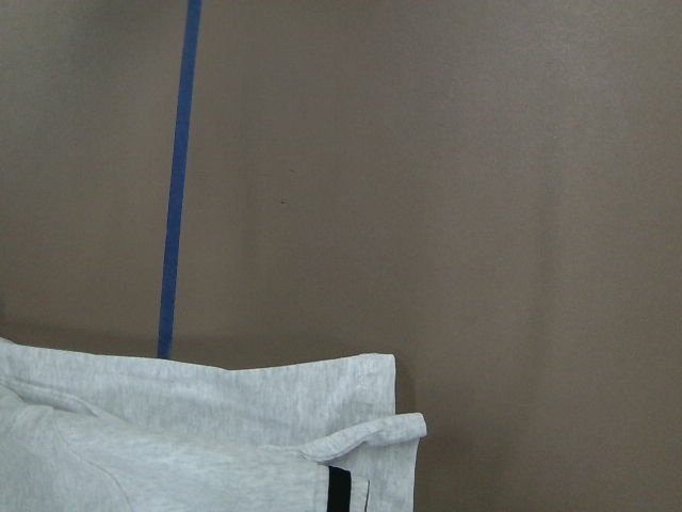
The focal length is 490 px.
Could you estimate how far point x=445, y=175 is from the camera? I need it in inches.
It's 11.9 inches away.
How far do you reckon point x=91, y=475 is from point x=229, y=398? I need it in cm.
9.4 centimeters
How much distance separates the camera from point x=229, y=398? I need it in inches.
Around 12.1 inches.
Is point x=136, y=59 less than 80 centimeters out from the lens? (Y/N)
Y.
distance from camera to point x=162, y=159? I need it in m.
I'd say 0.335 meters.
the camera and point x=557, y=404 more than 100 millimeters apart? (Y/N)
Y.
